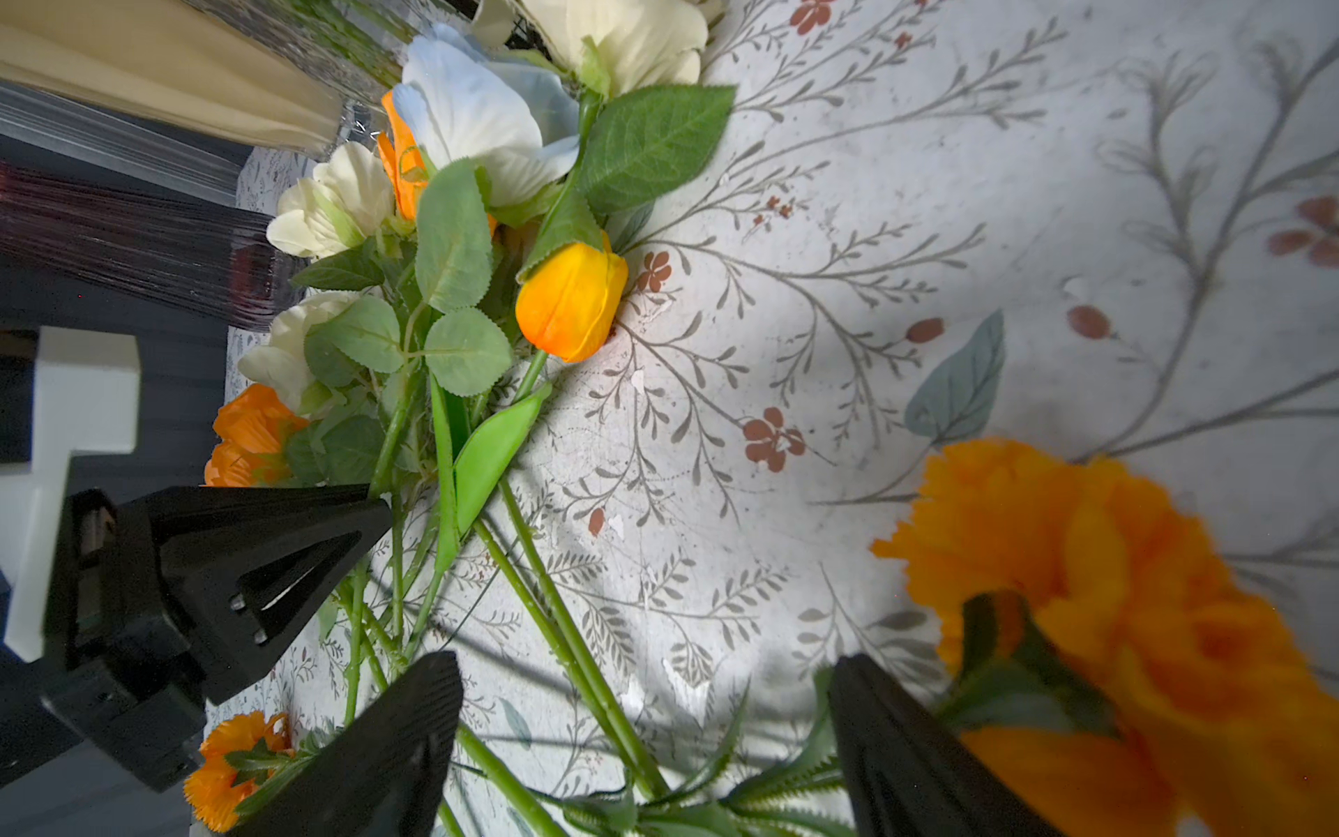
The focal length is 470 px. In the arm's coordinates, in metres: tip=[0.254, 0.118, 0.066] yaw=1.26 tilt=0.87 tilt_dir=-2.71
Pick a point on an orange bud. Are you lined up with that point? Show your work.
Orange bud: pixel (569, 298)
Going straight down, the gripper lands at: (776, 612)
Error right in the image ≈ -0.063 m
Error up in the image ≈ 0.097 m
Image right, in the arm's axes = (cos(yaw), sin(yaw)) = (cos(1.26), sin(1.26)) = (0.306, 0.952)
Image up, in the arm's axes = (-sin(yaw), cos(yaw)) = (-0.952, 0.306)
Move = error right × image right + error up × image up = -0.063 × (0.306, 0.952) + 0.097 × (-0.952, 0.306) = (-0.112, -0.030) m
Goal = tip + move = (0.254, 0.118) + (-0.112, -0.030) = (0.142, 0.088) m
Length of the move = √((-0.112)² + (-0.030)²) = 0.116 m
Lined up (within 0.02 m)? 0.116 ≥ 0.02, so no
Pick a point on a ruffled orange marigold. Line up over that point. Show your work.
Ruffled orange marigold: pixel (211, 794)
Going straight down, the gripper lands at: (776, 612)
Error right in the image ≈ -0.391 m
Error up in the image ≈ -0.170 m
Image right, in the arm's axes = (cos(yaw), sin(yaw)) = (cos(1.26), sin(1.26)) = (0.306, 0.952)
Image up, in the arm's axes = (-sin(yaw), cos(yaw)) = (-0.952, 0.306)
Move = error right × image right + error up × image up = -0.391 × (0.306, 0.952) + (-0.170) × (-0.952, 0.306) = (0.042, -0.424) m
Goal = tip + move = (0.254, 0.118) + (0.042, -0.424) = (0.296, -0.306) m
Length of the move = √(0.042² + (-0.424)²) = 0.426 m
Lined up to begin with (within 0.02 m)? 0.426 ≥ 0.02, so no
